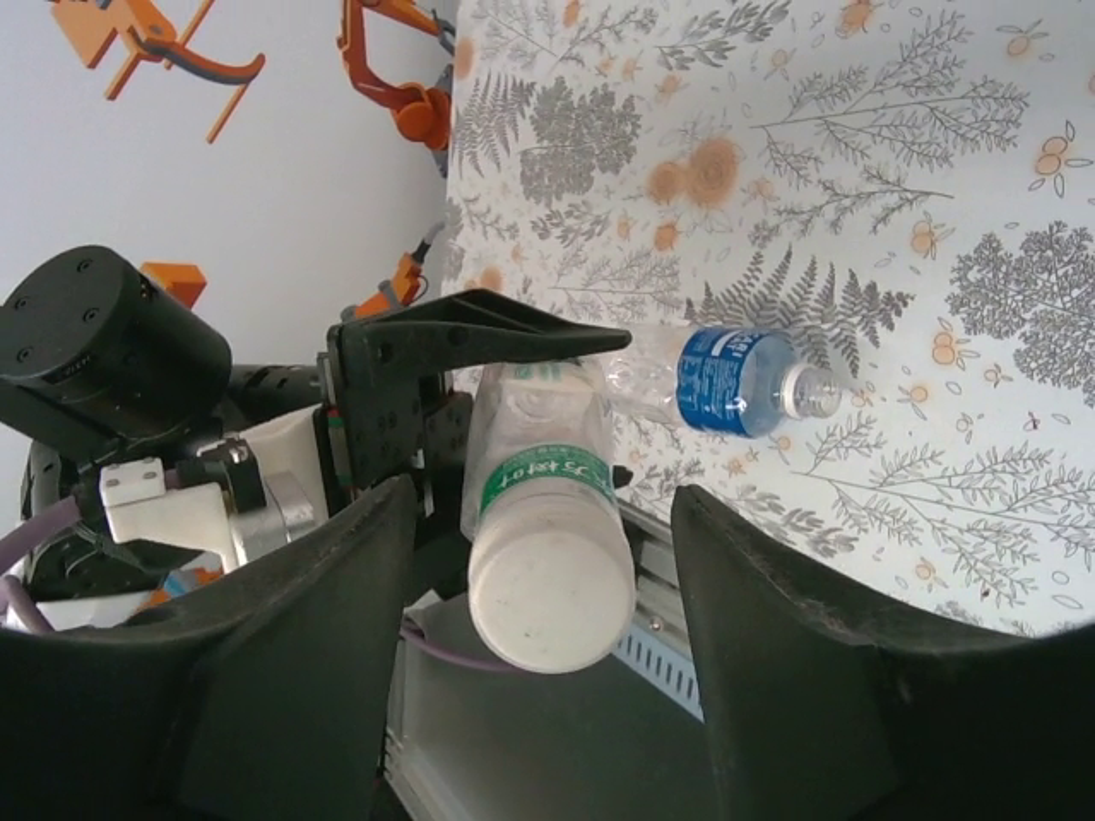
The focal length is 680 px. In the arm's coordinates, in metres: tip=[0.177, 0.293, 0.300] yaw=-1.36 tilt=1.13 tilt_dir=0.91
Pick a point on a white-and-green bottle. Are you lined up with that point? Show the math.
White-and-green bottle: pixel (544, 548)
Where the gripper would land if it went straight down: (1031, 415)
Error right in the image: about -0.005 m
Error up in the image: about -0.014 m
Image right, in the arm's axes = (cos(yaw), sin(yaw)) = (cos(-1.36), sin(-1.36)) = (0.209, -0.978)
Image up, in the arm's axes = (-sin(yaw), cos(yaw)) = (0.978, 0.209)
Move = error right * image right + error up * image up = -0.005 * (0.209, -0.978) + (-0.014) * (0.978, 0.209) = (-0.015, 0.002) m
Target = tip + move = (0.177, 0.293) + (-0.015, 0.002) = (0.162, 0.295) m
Length of the move = sqrt((-0.015)^2 + 0.002^2) = 0.015 m
Lined up (within 0.02 m)? 0.015 < 0.02, so yes
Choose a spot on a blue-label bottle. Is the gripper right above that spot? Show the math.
Blue-label bottle: pixel (728, 382)
Where the gripper would land if it went straight down: (1031, 415)
Error right in the image: about -0.129 m
Error up in the image: about 0.011 m
Image right, in the arm's axes = (cos(yaw), sin(yaw)) = (cos(-1.36), sin(-1.36)) = (0.209, -0.978)
Image up, in the arm's axes = (-sin(yaw), cos(yaw)) = (0.978, 0.209)
Move = error right * image right + error up * image up = -0.129 * (0.209, -0.978) + 0.011 * (0.978, 0.209) = (-0.016, 0.128) m
Target = tip + move = (0.177, 0.293) + (-0.016, 0.128) = (0.161, 0.421) m
Length of the move = sqrt((-0.016)^2 + 0.128^2) = 0.129 m
Lined up (within 0.02 m)? 0.129 >= 0.02, so no
